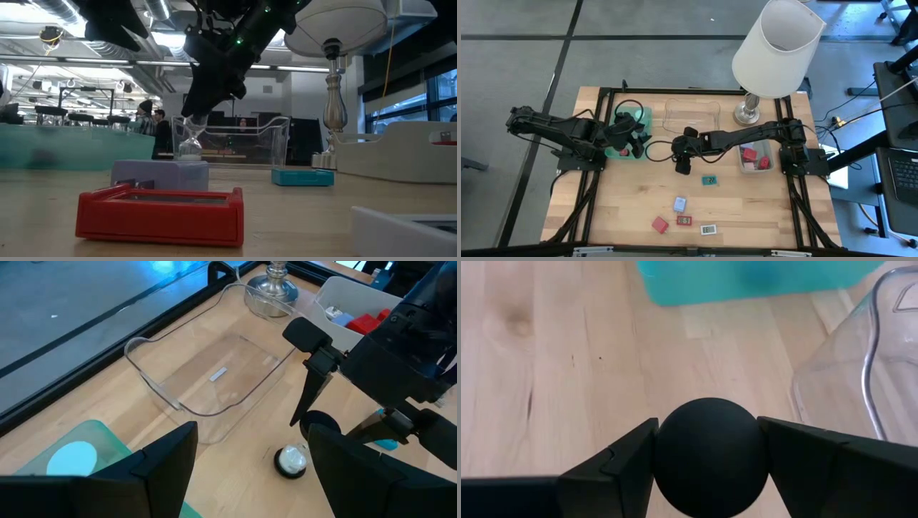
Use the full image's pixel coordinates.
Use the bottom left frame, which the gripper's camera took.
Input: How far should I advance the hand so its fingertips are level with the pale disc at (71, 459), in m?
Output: approx. 0.089 meters
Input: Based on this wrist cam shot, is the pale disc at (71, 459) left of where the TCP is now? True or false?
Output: true
